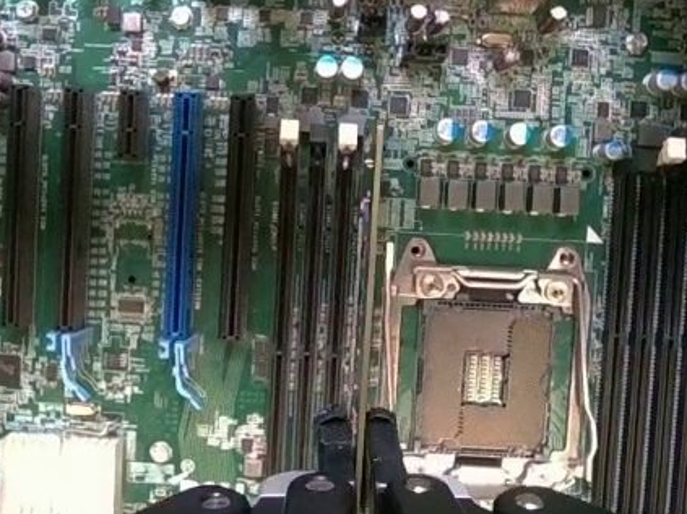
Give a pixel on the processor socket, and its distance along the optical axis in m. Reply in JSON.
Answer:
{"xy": [489, 378], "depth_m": 0.245}

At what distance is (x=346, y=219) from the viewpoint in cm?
23.6

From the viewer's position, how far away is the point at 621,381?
9.71 inches

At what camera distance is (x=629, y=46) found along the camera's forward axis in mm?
243

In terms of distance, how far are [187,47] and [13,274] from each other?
0.11 meters

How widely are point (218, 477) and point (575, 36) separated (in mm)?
214

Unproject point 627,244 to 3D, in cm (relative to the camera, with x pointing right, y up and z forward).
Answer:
(10.4, 0.5, 24.1)

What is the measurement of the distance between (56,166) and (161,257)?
0.05 meters

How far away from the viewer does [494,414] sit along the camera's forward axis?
0.24 meters

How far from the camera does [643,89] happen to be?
0.805ft

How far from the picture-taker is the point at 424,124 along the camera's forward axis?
24.1cm

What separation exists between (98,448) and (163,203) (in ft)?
0.31

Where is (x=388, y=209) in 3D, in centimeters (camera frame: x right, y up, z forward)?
(1.7, 1.8, 24.1)

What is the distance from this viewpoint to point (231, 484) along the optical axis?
0.24m

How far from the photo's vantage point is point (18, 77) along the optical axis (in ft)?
0.76
